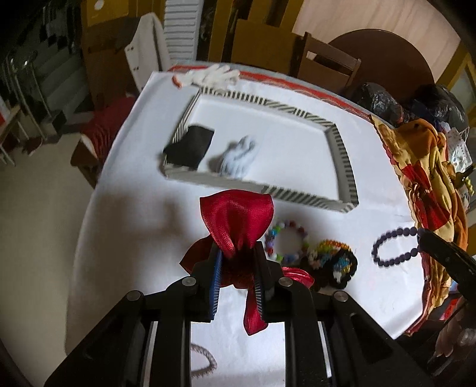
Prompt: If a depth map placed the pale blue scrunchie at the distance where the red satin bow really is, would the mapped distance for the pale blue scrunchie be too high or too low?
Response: Too low.

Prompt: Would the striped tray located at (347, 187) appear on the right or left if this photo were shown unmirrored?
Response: Right.

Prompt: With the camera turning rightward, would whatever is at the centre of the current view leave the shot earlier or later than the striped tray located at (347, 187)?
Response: Earlier.

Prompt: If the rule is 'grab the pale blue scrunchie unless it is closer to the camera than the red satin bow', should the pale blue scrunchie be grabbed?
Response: Yes.

